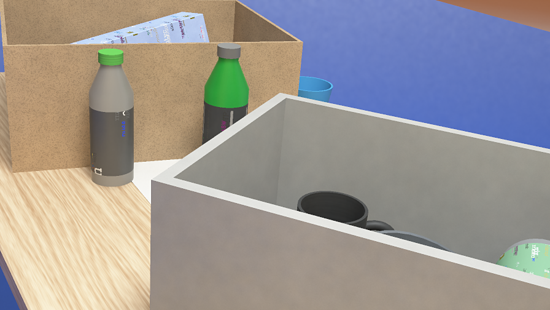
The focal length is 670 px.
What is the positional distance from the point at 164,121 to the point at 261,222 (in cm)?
47.7

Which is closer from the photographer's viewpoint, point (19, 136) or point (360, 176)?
point (360, 176)

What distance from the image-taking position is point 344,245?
465mm

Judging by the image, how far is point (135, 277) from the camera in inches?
27.05

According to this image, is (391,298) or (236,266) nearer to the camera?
(391,298)

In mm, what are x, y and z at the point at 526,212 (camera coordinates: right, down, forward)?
(249, 57, 661)

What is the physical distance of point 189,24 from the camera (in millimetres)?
1008

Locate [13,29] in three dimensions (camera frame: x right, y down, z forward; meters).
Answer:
(-0.426, -0.204, 1.089)

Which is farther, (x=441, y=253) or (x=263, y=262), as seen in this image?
(x=263, y=262)

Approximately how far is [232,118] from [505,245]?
36.9 cm

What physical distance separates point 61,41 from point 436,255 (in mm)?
864

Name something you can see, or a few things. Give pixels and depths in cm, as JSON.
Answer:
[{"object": "bottle", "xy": [111, 122], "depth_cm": 83.0}]

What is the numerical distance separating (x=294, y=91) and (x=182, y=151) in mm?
187

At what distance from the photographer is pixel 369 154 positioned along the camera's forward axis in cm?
70.6

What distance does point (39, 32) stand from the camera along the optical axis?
3.628 feet

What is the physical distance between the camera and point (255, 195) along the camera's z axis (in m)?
0.701

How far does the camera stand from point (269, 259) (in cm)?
49.5

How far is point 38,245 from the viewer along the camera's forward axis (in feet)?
2.382
